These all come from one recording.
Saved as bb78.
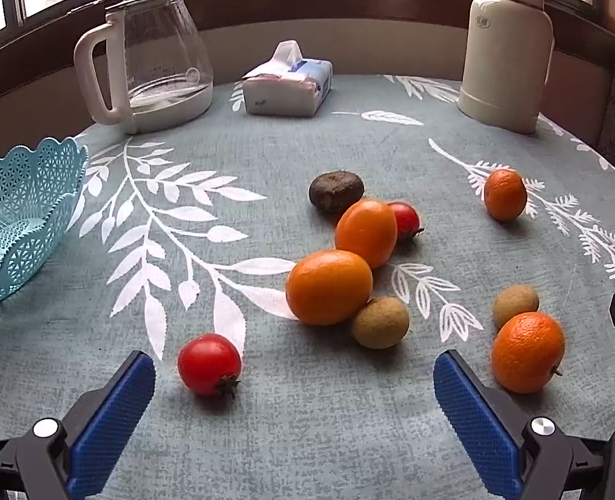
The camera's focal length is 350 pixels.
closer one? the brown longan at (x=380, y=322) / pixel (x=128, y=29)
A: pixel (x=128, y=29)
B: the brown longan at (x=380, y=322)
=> B
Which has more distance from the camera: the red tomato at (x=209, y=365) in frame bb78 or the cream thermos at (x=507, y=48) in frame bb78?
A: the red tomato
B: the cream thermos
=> B
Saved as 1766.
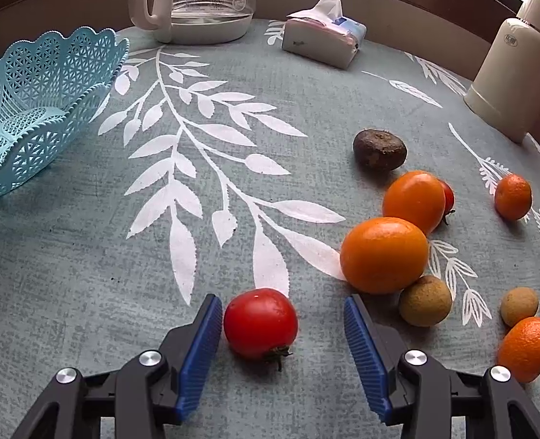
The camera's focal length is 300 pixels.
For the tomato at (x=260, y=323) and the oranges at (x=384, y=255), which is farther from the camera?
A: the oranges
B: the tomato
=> A
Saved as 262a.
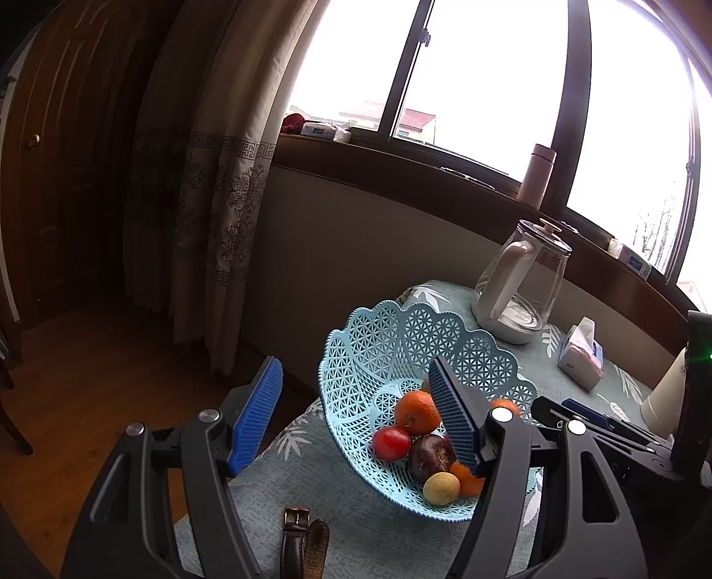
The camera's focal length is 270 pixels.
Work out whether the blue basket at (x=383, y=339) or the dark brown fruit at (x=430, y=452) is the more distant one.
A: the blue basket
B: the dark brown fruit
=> A
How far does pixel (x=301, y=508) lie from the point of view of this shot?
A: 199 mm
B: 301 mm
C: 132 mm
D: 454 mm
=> C
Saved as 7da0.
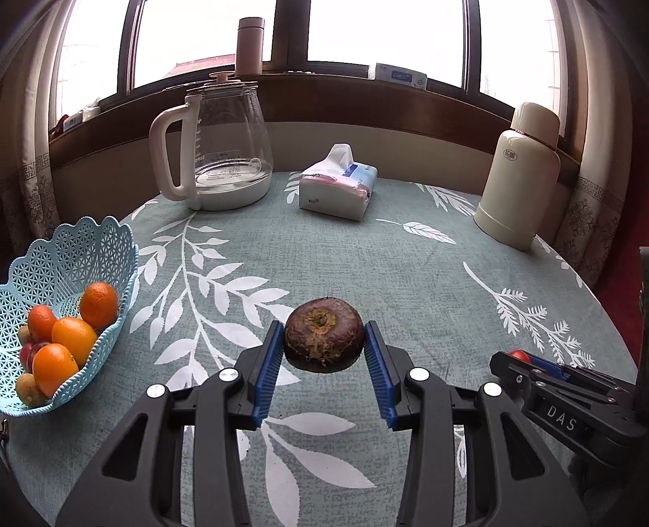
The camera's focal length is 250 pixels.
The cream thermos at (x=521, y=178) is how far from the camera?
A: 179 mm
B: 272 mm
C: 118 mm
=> B
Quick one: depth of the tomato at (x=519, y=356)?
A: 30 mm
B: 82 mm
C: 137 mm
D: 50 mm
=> C
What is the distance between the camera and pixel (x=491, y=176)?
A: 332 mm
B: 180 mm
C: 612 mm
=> A
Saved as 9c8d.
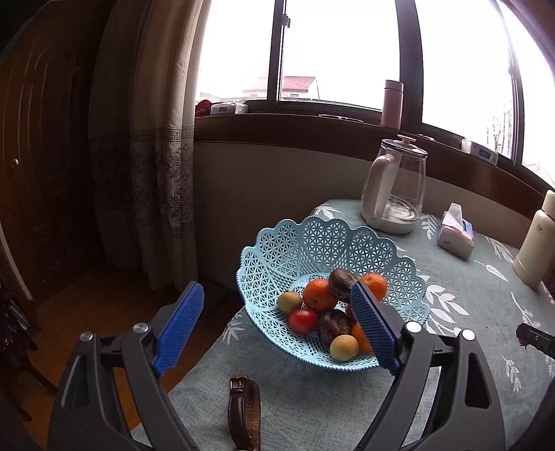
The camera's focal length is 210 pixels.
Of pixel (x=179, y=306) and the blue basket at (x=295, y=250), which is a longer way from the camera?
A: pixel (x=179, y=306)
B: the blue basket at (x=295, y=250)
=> B
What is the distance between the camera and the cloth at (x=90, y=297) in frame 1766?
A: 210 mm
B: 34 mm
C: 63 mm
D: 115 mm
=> D
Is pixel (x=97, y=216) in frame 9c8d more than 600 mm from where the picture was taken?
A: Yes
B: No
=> A
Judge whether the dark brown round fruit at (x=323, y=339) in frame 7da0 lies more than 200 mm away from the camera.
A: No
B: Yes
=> A
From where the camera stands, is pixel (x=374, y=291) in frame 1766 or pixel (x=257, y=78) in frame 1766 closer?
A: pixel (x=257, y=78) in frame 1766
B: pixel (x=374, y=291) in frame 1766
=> B
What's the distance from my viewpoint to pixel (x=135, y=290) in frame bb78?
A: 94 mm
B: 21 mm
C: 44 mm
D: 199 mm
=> D
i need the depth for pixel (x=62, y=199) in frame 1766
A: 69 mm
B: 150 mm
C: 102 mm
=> B
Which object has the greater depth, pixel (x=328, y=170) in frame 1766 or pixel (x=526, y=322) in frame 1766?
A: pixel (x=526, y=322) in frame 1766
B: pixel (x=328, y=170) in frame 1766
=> B
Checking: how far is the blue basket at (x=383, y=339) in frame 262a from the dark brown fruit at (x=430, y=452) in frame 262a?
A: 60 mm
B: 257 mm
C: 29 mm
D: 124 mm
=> D
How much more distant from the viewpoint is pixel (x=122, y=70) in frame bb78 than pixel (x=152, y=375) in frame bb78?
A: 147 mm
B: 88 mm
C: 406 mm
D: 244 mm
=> D
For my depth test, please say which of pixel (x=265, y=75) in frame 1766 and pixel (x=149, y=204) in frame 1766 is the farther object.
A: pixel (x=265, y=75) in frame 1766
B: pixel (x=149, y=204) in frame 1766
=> A
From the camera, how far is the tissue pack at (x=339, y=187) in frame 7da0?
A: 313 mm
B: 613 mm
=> A
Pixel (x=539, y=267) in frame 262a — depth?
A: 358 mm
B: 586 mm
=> A
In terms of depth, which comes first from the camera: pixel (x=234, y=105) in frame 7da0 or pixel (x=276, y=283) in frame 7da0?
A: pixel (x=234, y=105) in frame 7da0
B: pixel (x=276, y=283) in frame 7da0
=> B
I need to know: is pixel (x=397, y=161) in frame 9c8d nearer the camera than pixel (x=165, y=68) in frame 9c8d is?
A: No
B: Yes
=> B
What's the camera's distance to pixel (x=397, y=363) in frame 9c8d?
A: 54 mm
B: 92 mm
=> A
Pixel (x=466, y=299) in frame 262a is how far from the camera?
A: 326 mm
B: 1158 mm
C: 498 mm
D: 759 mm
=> C
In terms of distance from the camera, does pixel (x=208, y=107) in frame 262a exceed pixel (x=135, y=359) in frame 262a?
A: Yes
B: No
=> B
